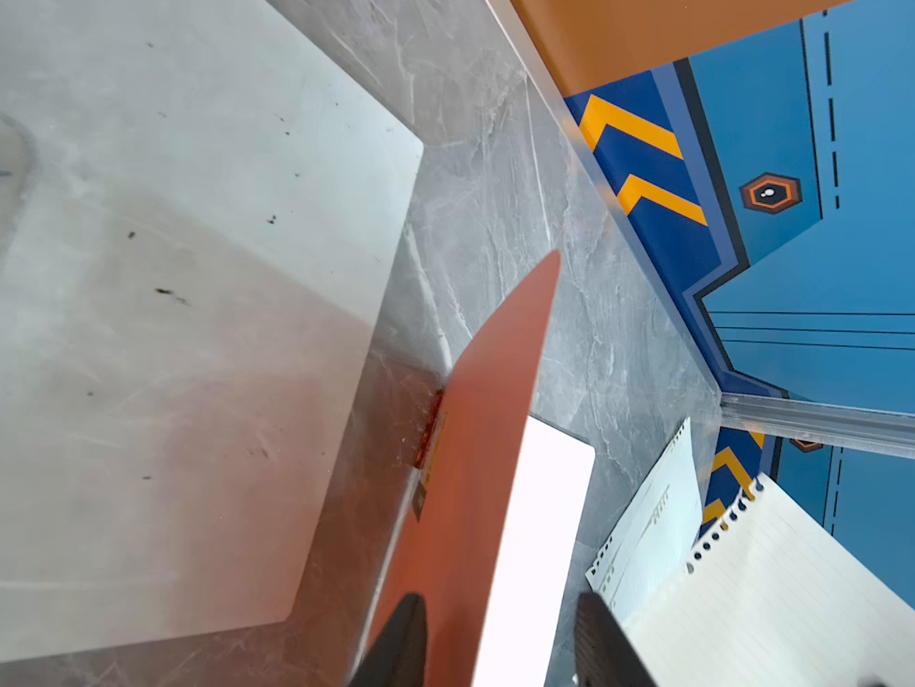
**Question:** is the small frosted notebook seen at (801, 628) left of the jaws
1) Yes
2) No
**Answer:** 2) No

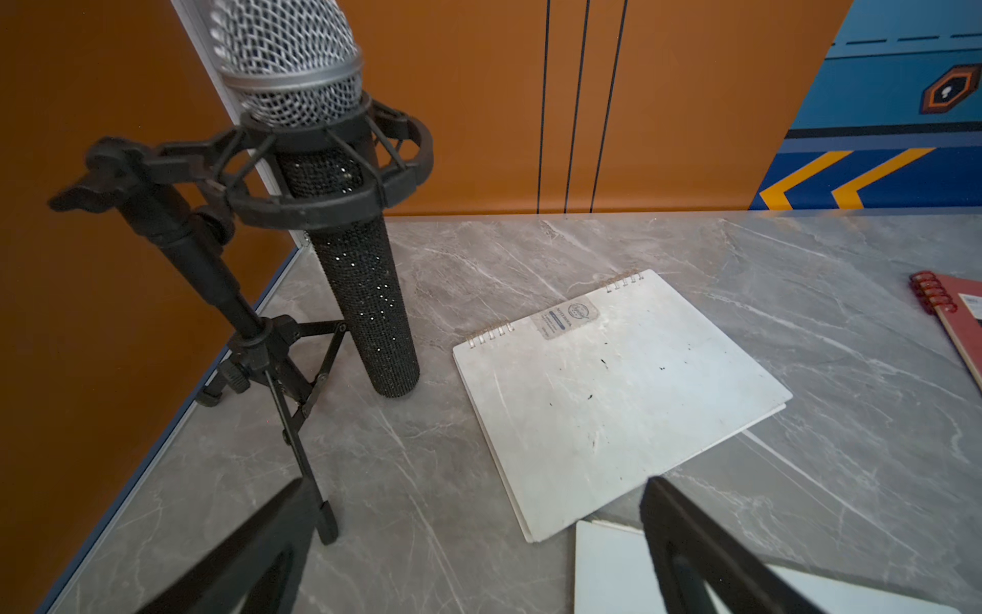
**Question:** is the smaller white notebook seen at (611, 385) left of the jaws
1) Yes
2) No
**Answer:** 2) No

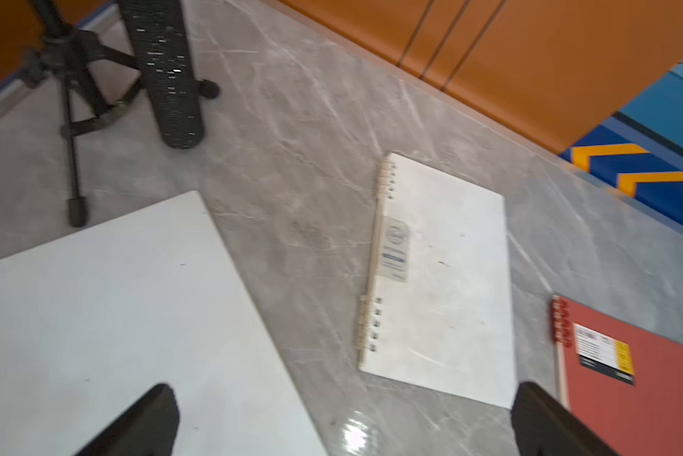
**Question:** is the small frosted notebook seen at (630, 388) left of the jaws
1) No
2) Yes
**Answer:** 1) No

